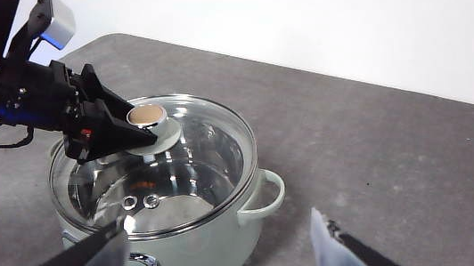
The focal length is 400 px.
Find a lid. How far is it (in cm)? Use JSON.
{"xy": [165, 191], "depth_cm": 58.1}
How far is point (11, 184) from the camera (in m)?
0.651
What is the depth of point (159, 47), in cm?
102.5
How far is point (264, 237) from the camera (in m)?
0.535
